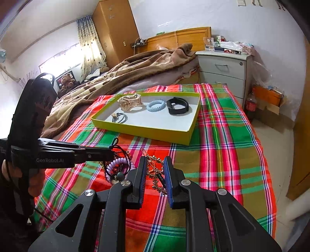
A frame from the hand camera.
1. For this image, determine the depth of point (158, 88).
420 mm
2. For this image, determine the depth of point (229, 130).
205 mm
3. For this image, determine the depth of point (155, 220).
123 mm
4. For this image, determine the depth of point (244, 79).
578 mm
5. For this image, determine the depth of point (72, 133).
348 mm
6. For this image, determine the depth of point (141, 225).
120 mm
